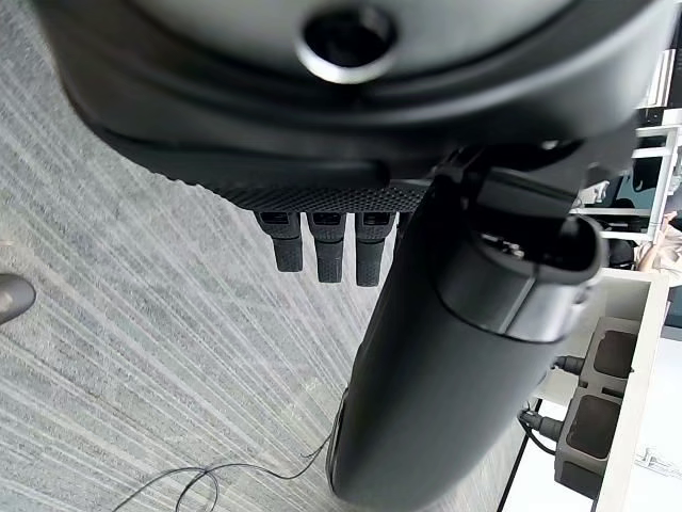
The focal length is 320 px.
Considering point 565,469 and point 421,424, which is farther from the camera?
point 565,469

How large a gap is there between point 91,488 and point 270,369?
36.8cm

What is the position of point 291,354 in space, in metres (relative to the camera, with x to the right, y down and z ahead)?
(-0.167, 0.220, 0.833)

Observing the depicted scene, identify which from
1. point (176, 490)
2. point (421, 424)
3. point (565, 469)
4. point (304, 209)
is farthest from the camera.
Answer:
point (565, 469)

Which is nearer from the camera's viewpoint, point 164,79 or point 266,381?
point 164,79

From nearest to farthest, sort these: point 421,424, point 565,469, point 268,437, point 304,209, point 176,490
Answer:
point 421,424 < point 304,209 < point 176,490 < point 268,437 < point 565,469

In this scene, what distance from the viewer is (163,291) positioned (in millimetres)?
595

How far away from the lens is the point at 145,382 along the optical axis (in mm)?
599

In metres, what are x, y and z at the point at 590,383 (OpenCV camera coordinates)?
(0.802, 0.390, 1.110)

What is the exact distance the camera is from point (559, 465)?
41.12 inches

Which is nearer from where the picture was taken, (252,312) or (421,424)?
(421,424)

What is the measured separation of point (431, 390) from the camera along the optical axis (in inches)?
2.56

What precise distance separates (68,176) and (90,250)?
0.365 ft

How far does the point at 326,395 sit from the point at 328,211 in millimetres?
930

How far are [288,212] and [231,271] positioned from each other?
60.4 cm

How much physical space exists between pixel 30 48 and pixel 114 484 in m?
0.700

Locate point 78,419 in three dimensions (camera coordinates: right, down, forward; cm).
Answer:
(-45.7, 24.7, 53.1)

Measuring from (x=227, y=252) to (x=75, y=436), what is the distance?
0.392 meters

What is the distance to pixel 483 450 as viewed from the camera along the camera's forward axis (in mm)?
75

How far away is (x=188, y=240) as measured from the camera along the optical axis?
60.8cm

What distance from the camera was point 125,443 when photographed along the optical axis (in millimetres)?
588

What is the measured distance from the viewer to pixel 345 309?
38.02 inches

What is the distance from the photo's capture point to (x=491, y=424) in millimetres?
69
